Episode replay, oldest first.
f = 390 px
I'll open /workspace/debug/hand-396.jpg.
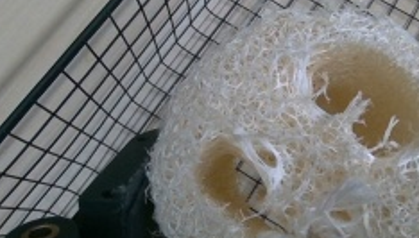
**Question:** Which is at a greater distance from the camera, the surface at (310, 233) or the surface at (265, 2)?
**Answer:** surface at (265, 2)

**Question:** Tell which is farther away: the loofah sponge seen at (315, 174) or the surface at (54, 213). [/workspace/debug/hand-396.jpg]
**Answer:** surface at (54, 213)

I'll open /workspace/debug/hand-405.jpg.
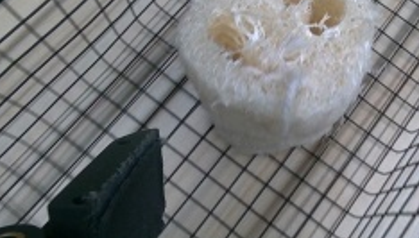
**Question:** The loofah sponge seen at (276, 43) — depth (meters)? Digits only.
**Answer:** 0.113

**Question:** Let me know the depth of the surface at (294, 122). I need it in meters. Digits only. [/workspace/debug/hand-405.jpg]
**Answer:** 0.107

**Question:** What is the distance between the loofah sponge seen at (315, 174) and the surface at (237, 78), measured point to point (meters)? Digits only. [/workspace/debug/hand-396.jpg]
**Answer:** 0.023

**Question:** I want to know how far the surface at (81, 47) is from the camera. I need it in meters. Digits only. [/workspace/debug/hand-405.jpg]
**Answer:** 0.204

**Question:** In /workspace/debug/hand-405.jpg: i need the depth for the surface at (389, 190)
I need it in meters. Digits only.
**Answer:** 0.181

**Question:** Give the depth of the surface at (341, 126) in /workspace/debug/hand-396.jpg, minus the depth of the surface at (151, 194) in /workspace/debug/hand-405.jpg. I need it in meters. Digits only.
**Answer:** -0.024

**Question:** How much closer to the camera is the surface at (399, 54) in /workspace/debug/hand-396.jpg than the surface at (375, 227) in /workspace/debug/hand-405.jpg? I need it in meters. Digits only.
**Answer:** 0.108

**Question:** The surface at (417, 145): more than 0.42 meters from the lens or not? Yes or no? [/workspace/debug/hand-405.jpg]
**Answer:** no

